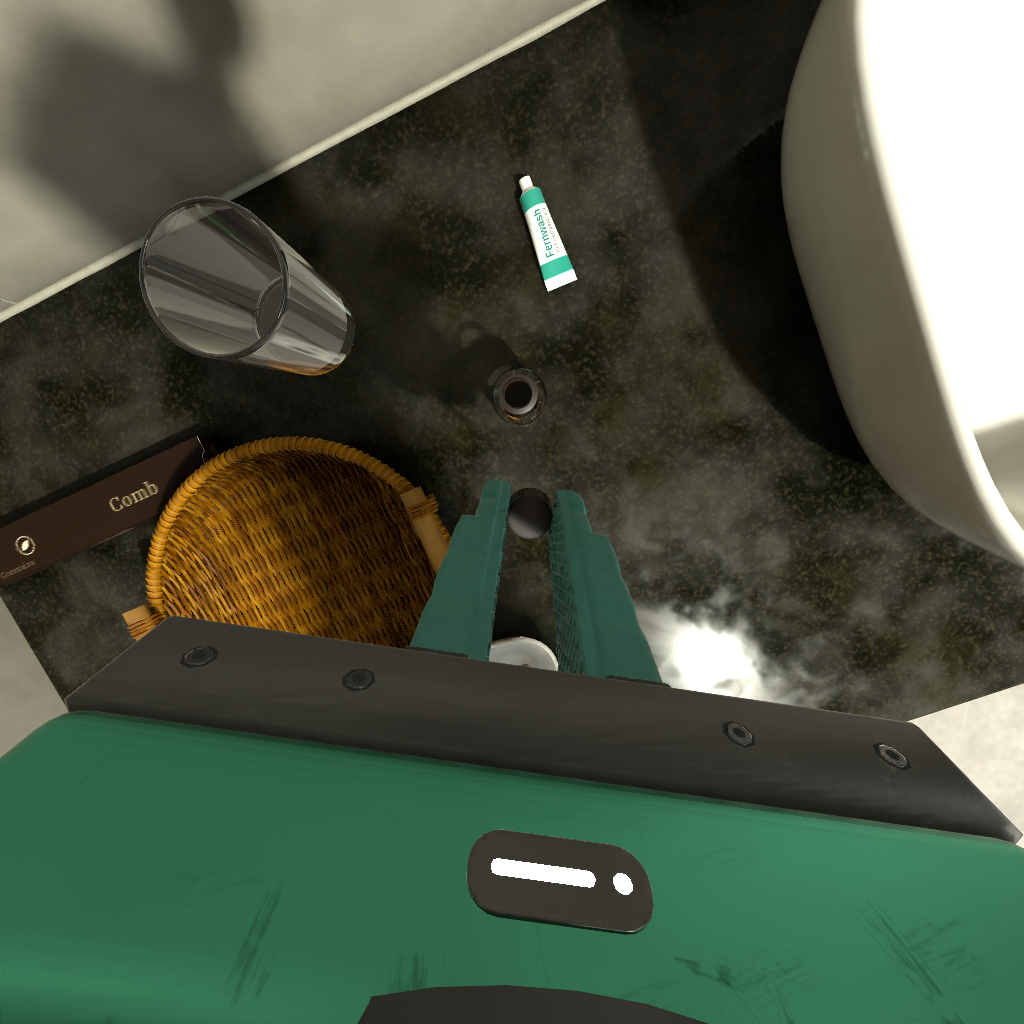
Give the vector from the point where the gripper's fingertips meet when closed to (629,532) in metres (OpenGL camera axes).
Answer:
(0.074, -0.015, -0.113)

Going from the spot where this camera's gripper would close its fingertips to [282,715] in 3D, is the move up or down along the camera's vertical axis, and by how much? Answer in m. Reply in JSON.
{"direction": "down", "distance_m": 0.028}

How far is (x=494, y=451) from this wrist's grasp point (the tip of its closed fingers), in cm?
11.8

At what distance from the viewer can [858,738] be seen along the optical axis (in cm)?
7.3

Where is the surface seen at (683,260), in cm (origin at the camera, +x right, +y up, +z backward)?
(10.9, 16.0, -29.2)

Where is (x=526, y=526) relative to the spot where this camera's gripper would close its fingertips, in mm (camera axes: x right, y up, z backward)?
(-2, -7, 4)

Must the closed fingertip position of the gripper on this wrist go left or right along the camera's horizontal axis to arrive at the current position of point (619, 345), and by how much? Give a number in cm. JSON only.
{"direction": "right", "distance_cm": 6.2}

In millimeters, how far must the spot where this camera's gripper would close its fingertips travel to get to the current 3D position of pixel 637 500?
135

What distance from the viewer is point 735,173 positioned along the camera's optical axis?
28.3 cm

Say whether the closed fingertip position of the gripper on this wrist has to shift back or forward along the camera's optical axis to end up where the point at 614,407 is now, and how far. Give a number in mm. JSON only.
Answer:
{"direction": "forward", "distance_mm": 101}

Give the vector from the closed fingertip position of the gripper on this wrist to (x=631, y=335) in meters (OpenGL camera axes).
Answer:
(0.070, 0.115, -0.093)

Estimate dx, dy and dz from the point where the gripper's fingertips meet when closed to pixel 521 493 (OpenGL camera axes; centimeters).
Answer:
(-0.4, 0.7, 0.4)

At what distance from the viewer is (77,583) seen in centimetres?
34.9

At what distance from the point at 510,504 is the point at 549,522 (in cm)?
1.9

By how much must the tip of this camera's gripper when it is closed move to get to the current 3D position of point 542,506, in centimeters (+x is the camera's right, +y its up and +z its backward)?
(0.5, 0.2, 0.8)

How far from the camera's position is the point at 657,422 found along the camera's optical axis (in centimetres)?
30.9

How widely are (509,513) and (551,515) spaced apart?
0.061 feet

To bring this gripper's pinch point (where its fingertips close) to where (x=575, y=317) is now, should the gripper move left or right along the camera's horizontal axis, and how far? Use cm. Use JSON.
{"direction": "right", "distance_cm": 3.3}

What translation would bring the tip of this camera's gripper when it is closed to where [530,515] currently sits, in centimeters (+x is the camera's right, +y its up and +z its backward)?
(0.0, -0.2, 0.6)

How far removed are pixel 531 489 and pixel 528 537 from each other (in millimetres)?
22
